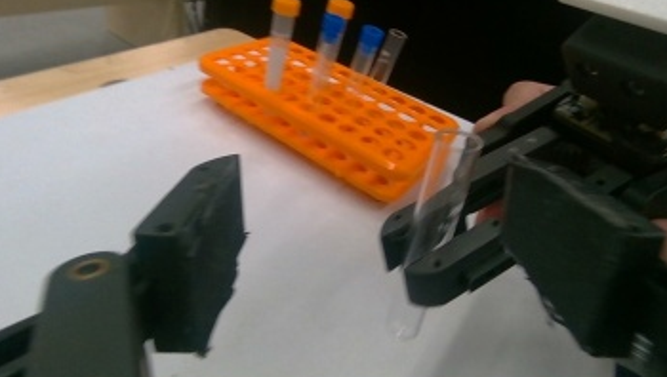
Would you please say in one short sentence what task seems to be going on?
A clear tube seems to be being handled or passed between two grippers.
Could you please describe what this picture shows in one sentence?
Black gripper jaws are in the foreground, with another black gripper holding a clear tube over a white surface, and an orange rack with several tubes stands behind.
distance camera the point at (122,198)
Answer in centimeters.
Roughly 30.5 cm from the viewpoint.
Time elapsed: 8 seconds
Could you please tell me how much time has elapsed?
8 seconds
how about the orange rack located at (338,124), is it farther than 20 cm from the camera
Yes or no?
yes
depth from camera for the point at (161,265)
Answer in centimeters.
The depth is 7.1 cm.
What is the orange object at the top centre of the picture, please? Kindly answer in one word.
Rack
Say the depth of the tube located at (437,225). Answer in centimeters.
The tube located at (437,225) sits about 14.8 cm away.
